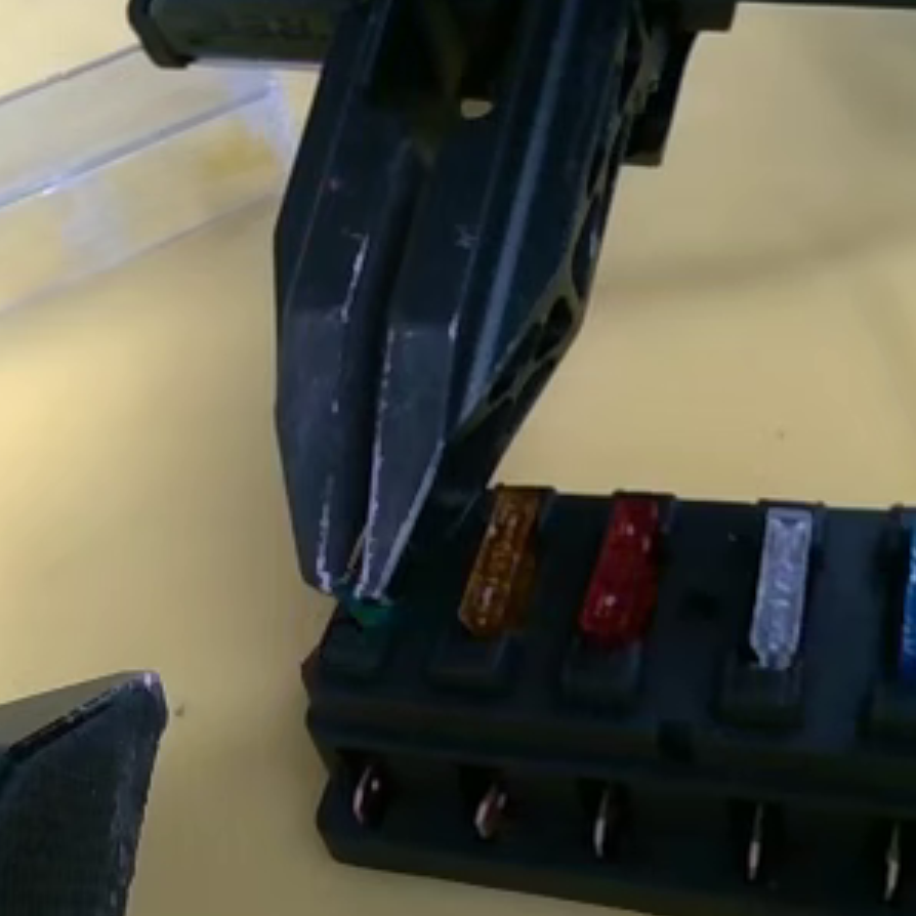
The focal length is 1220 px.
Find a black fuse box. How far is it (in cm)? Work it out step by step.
Location: (656, 773)
Edge pixels: (671, 915), (691, 501)
Size in the image = √((691 − 671)² + (915 − 501)²) = 414 px
Physical size ≈ 4.8 cm
Distance from the camera = focal length × physical size ÷ size in the image = 1220 × 4.8 ÷ 414 = 14.1 cm
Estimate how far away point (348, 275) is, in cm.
13.2
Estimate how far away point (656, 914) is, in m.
0.148
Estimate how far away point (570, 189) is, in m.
0.131
